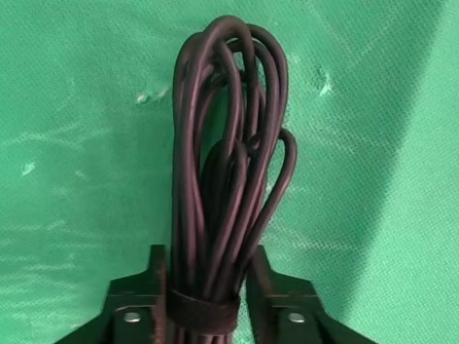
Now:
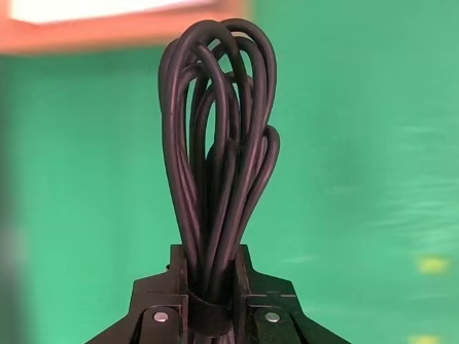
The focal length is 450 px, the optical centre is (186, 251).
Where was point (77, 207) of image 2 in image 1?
out of view
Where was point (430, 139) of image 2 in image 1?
[76, 152]
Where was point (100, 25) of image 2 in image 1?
out of view
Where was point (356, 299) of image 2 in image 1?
out of view
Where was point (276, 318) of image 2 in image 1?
on the gripper
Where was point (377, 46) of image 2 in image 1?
out of view
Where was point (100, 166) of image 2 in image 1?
out of view
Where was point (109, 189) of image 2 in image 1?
out of view
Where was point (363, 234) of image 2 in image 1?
out of view
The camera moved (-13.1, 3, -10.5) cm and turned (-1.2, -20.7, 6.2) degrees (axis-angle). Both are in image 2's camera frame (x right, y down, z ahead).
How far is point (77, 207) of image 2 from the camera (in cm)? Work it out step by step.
In image 1: out of view, so can't triangulate
Estimated depth ≈ 33.7 cm
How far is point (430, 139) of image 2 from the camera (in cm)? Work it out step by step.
In image 1: (76, 152)
Lens distortion: small
With the camera's turn undone = (76, 152) rotated by (1.2, 20.7, -6.2) degrees = (230, 148)
Disparity in x = 230 - 430 = -200 px
Pixels from centre = 230 - 186 = 44 px
Depth = (focal length · move right - pixels from centre · move ahead) / disparity = (450 · (-13.1) - 44 · (-10.5)) / (-200) = (-5895 - (-462)) / (-200) = -5433 / (-200) = 27.2 cm
